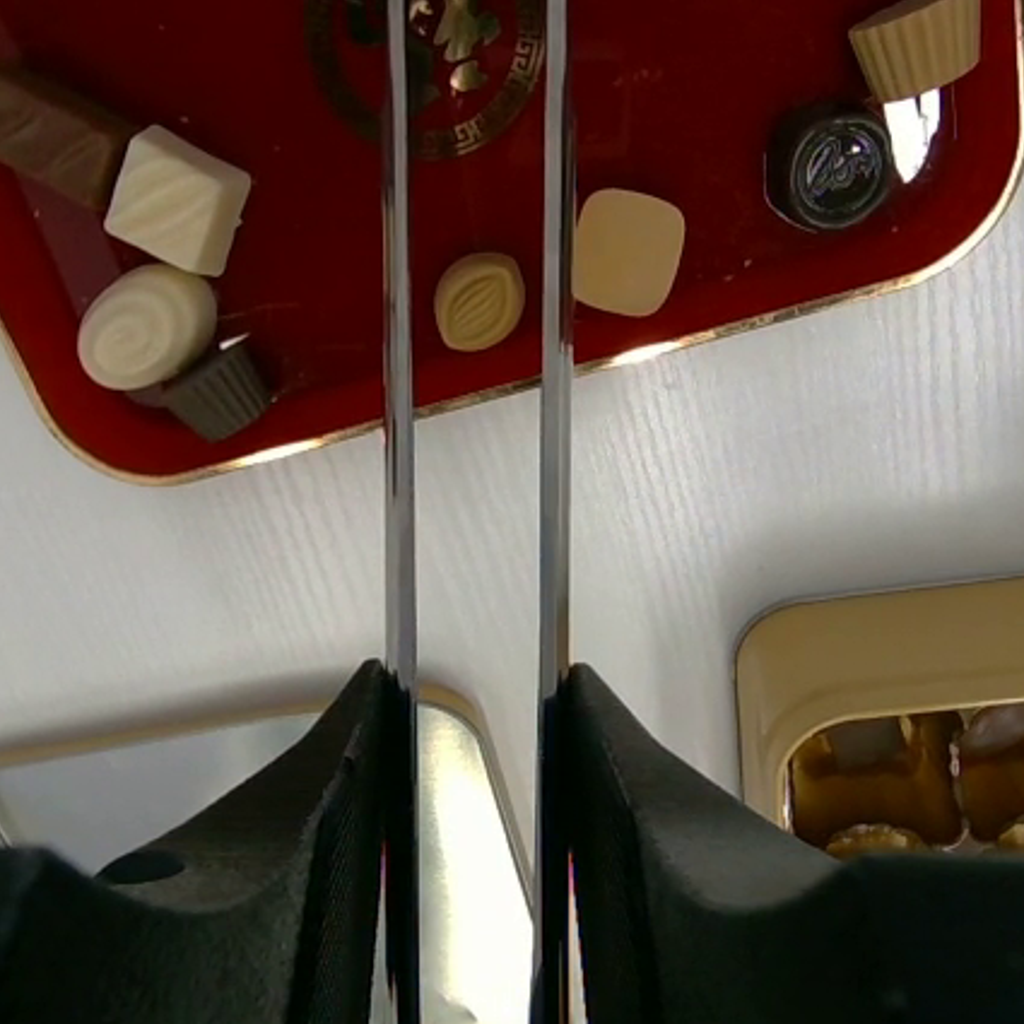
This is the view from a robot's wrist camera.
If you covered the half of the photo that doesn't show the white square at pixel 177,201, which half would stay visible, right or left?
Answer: Left.
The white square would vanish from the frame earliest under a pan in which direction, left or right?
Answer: Right.
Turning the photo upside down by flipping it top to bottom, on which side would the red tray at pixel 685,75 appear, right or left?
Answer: Right.
